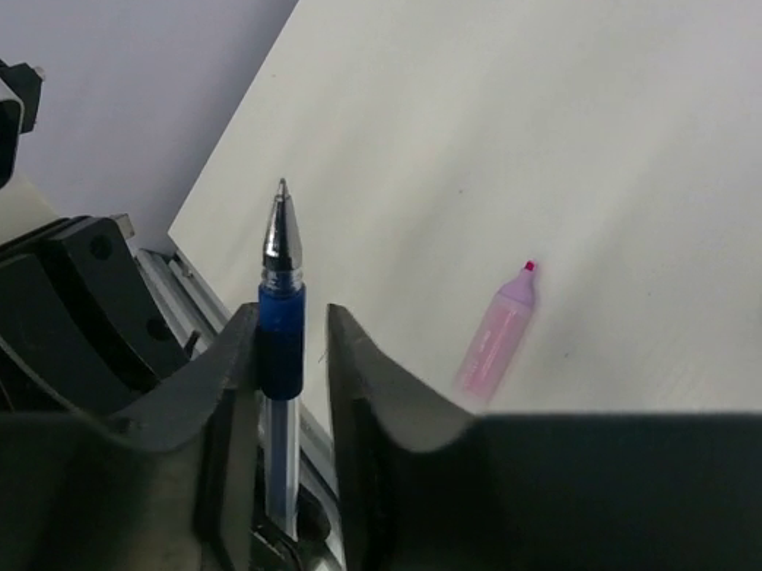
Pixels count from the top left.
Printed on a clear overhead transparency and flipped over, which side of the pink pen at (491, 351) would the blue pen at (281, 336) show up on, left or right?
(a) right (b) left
a
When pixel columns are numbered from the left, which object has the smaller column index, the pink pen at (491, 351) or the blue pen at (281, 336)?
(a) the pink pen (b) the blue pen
b
